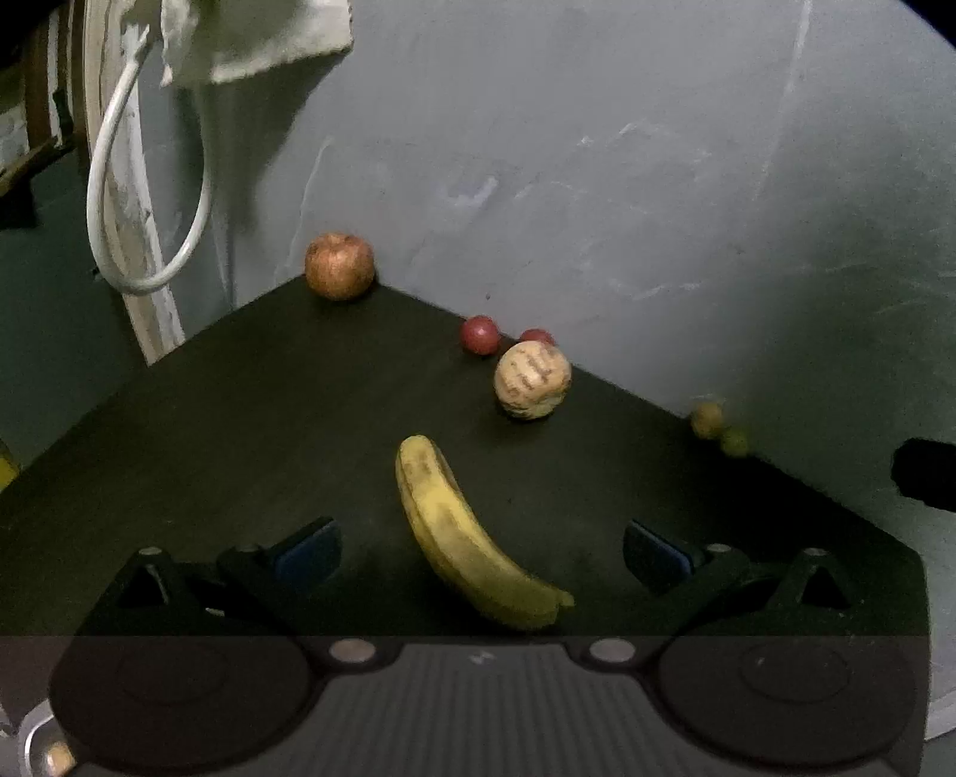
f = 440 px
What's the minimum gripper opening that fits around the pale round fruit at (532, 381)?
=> roughly 5.5 cm
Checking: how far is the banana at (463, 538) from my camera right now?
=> roughly 20.6 cm
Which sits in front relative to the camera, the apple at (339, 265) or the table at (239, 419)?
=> the table
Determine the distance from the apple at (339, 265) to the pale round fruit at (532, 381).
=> roughly 20.5 cm
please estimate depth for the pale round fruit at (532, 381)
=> roughly 28.2 cm
